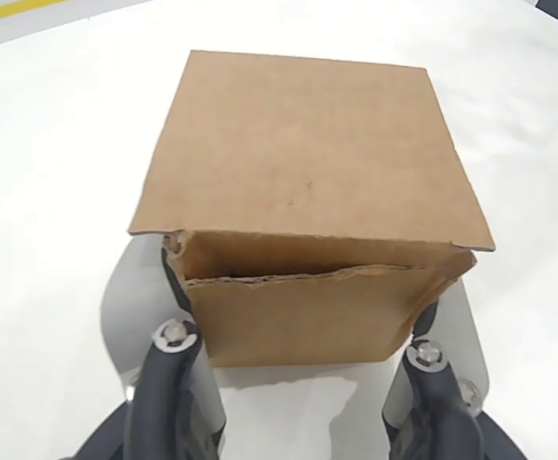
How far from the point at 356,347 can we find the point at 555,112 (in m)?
0.277

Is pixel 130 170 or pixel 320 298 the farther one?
pixel 130 170

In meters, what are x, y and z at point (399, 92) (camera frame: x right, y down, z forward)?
(0.042, -0.048, 0.131)

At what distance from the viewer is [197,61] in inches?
5.43

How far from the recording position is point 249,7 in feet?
1.048

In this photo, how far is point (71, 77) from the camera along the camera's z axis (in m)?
0.245

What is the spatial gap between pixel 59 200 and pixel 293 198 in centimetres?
14.9

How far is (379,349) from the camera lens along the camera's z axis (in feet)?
0.462

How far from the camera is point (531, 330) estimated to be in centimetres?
17.2

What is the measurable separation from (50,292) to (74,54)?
17.7 cm

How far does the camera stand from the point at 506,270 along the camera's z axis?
19.2 cm

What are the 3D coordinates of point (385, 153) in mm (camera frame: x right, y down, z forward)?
(31, -22, 108)

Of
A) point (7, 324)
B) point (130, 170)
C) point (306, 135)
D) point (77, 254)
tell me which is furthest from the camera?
point (130, 170)

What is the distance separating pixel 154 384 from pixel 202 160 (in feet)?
0.192

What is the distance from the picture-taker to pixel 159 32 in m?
0.284

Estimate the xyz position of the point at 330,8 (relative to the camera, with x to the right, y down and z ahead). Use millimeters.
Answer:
(45, -192, 333)

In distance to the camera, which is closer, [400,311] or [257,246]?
[257,246]

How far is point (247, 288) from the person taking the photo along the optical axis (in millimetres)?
98

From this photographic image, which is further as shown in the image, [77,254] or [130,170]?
[130,170]

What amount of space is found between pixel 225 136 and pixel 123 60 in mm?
194

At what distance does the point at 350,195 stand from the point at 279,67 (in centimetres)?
6.7

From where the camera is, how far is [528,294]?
0.604 feet

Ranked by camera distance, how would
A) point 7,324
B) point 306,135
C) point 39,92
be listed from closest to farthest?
point 306,135
point 7,324
point 39,92
